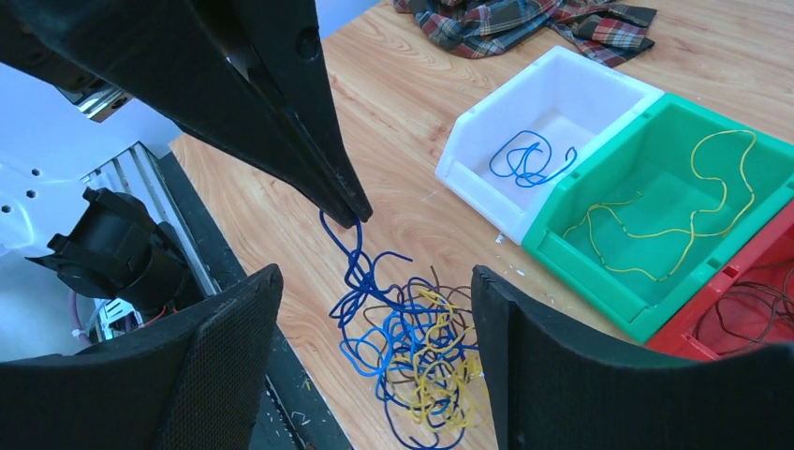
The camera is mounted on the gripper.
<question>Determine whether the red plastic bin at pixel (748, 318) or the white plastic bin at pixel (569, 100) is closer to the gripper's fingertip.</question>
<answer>red plastic bin</answer>
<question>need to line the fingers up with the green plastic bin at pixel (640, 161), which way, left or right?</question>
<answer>right</answer>
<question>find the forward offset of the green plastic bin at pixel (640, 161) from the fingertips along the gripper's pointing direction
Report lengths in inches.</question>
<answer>8.7</answer>
